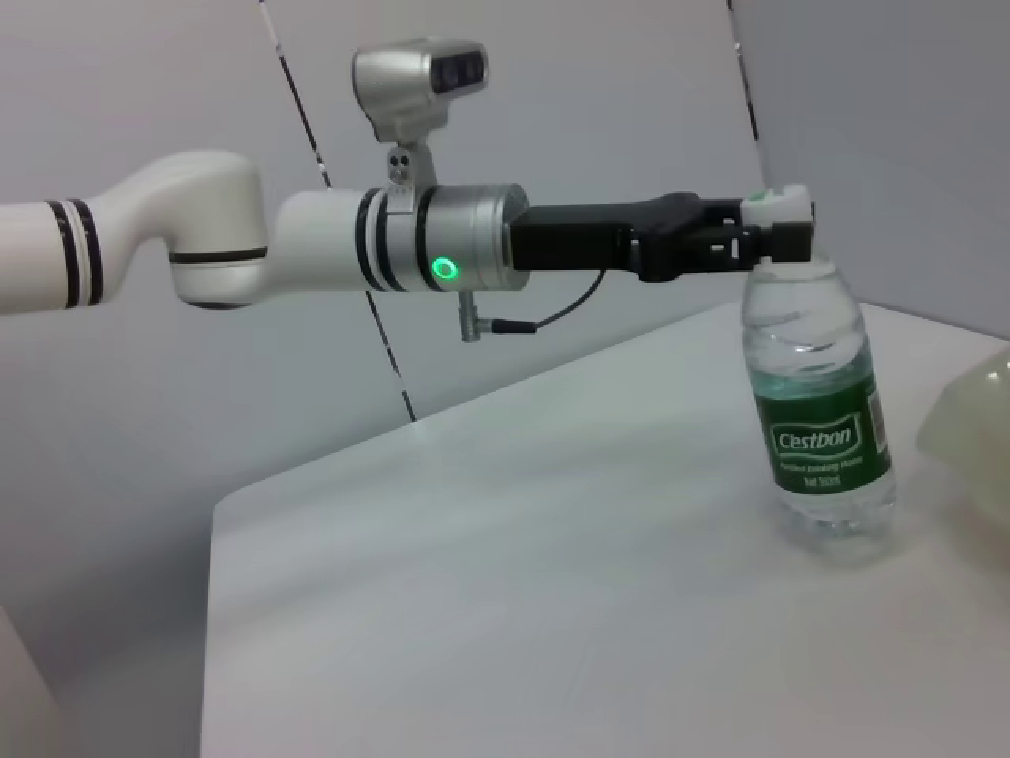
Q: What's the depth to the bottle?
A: Roughly 466 mm from the viewpoint.
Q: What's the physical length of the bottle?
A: Looks like 154 mm.
